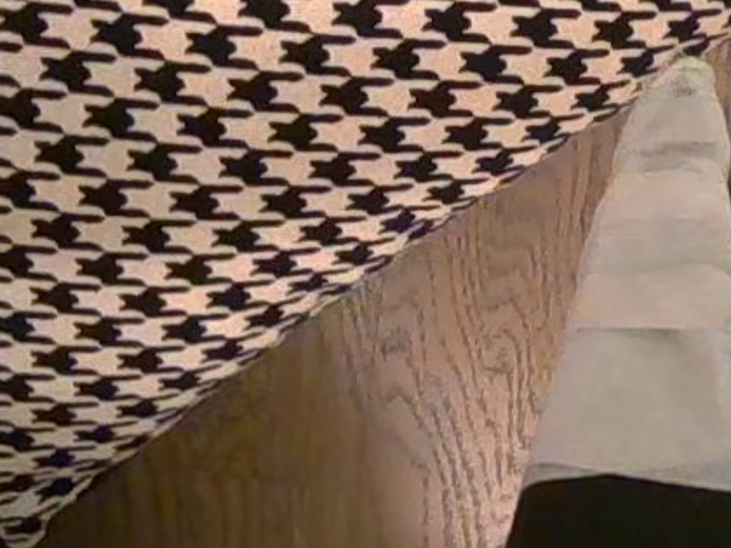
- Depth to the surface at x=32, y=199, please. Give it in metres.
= 0.431
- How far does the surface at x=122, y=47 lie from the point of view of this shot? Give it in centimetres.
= 40.2
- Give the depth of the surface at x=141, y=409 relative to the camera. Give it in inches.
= 19.2
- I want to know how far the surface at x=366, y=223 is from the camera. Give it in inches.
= 17.6
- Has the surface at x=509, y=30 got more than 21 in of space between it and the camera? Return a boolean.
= false
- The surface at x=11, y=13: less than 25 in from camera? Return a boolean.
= true
